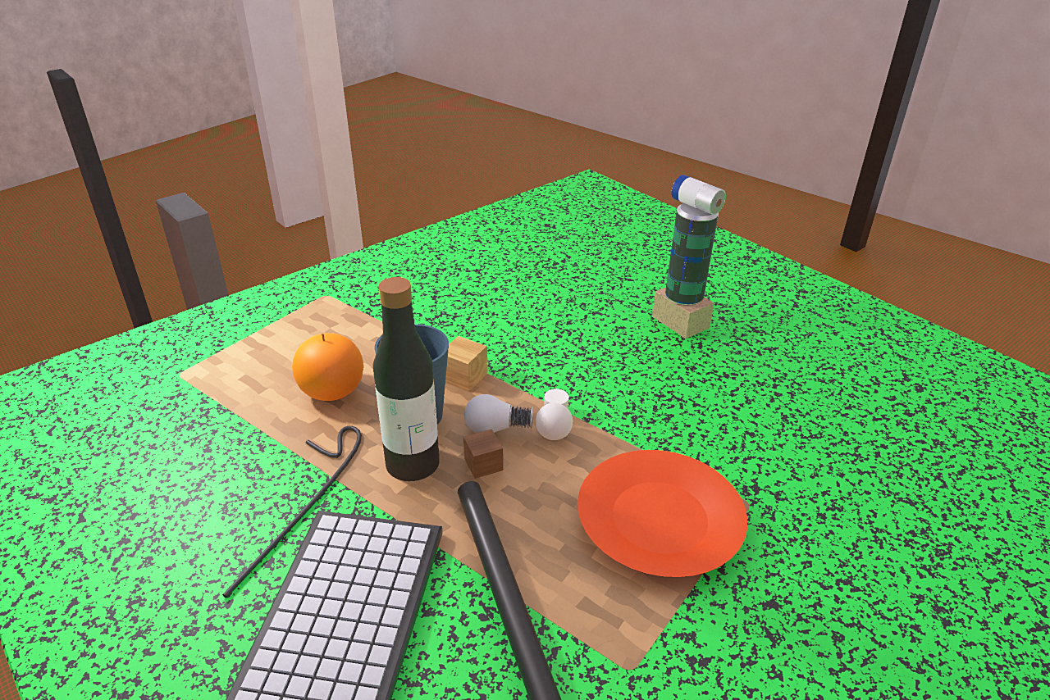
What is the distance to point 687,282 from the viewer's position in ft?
3.400

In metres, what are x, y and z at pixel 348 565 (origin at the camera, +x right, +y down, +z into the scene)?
(-0.167, 0.204, 0.740)

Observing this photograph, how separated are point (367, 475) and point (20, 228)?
315.1 cm

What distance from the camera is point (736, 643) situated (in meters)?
0.694

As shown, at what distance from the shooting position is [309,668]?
0.651m

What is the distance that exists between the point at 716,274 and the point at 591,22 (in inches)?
124.35

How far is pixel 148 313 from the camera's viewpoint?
2515mm

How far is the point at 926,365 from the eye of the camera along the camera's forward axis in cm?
103.2

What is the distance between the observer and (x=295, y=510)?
2.672 ft

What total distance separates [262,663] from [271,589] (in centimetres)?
9.1

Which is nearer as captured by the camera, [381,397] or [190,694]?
[190,694]

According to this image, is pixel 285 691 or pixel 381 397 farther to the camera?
pixel 381 397

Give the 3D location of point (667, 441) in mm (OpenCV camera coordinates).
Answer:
(165, 106, 906)

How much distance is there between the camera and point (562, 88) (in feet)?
14.011

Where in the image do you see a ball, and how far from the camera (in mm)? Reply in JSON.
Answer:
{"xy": [554, 421], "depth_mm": 878}

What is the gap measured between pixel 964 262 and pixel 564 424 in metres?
2.846

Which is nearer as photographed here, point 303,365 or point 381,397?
point 381,397

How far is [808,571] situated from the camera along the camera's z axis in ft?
2.488
